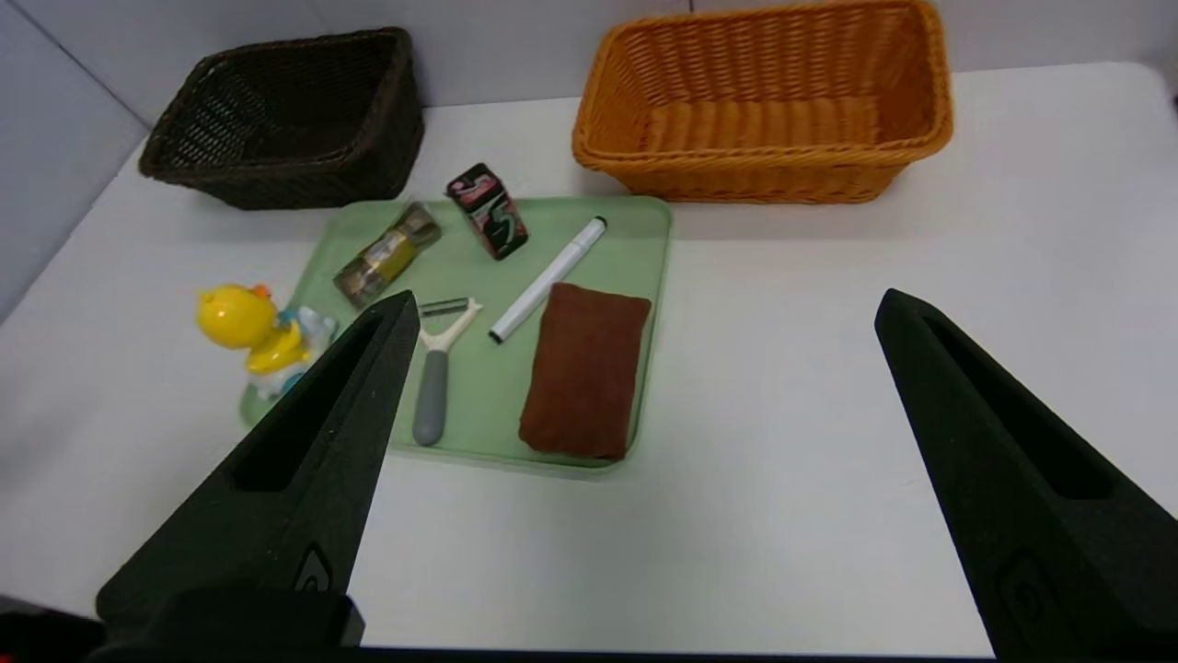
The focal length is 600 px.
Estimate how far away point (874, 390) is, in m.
0.43
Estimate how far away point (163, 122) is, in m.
0.66
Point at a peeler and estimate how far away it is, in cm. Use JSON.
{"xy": [431, 397], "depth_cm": 49.1}
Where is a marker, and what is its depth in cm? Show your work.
Position in the image: (574, 251)
Edge pixels: (493, 338), (604, 219)
Span in pixels = sqrt((604 - 493)^2 + (338 - 219)^2) = 163 px
Physical span ≈ 15.0 cm
Distance = focal length * physical span / span in pixels = 600 * 15.0 / 163 = 55.2 cm
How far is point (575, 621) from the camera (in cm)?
39.4
